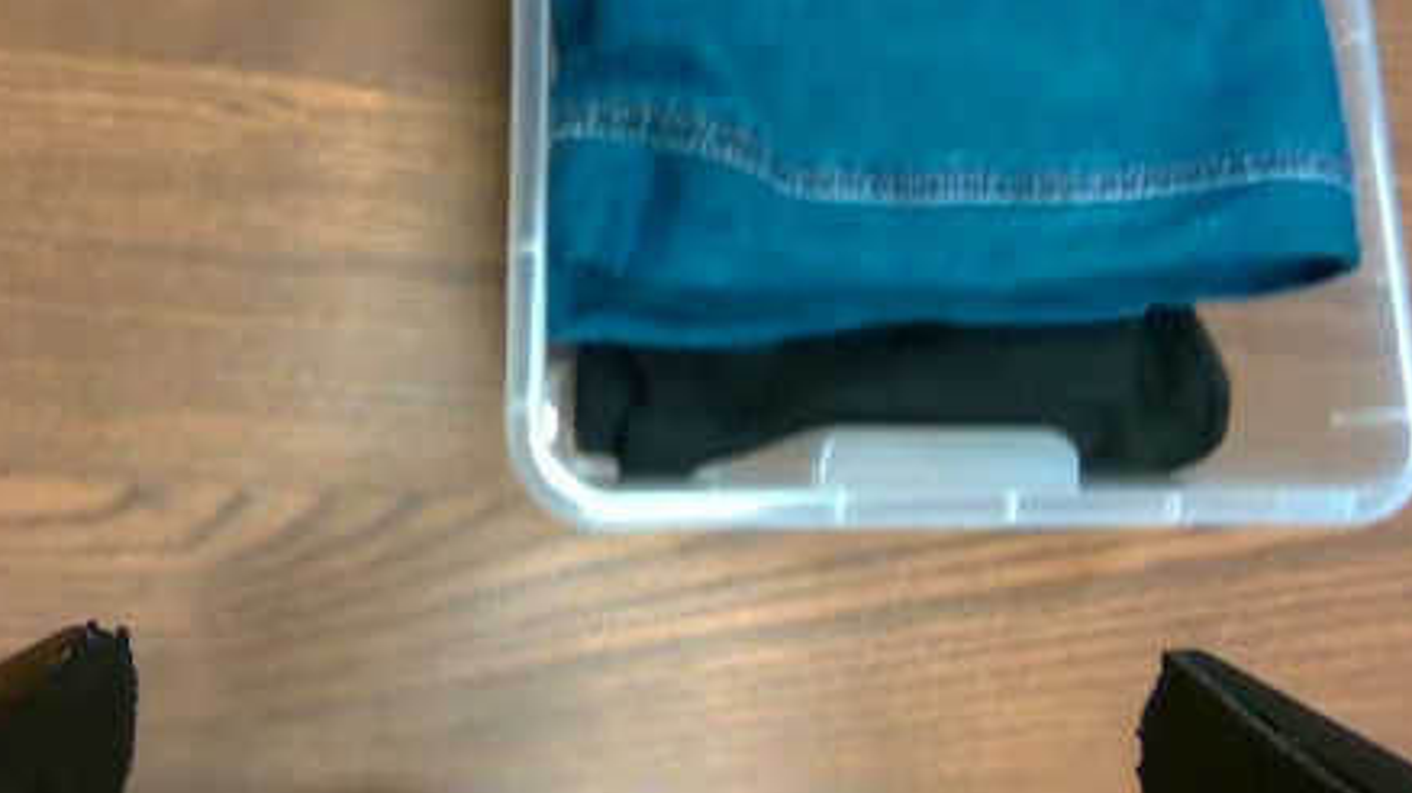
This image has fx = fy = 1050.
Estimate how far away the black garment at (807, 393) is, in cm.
37.9
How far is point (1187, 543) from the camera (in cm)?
44.3
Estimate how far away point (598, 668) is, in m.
0.394
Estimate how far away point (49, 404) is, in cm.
37.9
